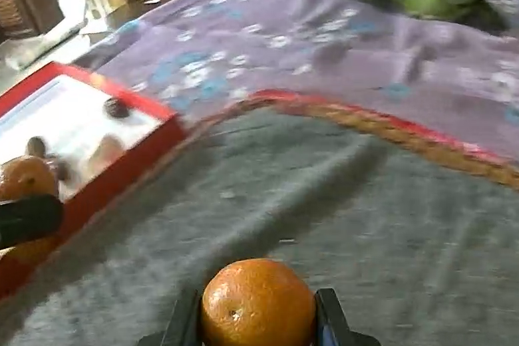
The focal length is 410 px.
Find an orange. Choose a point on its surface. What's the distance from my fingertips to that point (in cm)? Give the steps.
Where the fingertips would meet: pixel (253, 312), depth ≈ 12.9 cm
Orange: pixel (258, 312), depth ≈ 10.3 cm
Ahead = object depth − fingertip depth = 10.3 − 12.9 = -2.6 cm
Right of the fingertips ≈ 0.1 cm
Down from the fingertips ≈ -0.7 cm
Distance = √(ahead² + right² + down²) = √((-2.6)² + 0.1² + (-0.7)²) = 2.7 cm
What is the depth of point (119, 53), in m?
0.46
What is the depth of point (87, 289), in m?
0.22
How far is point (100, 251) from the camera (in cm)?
23.6
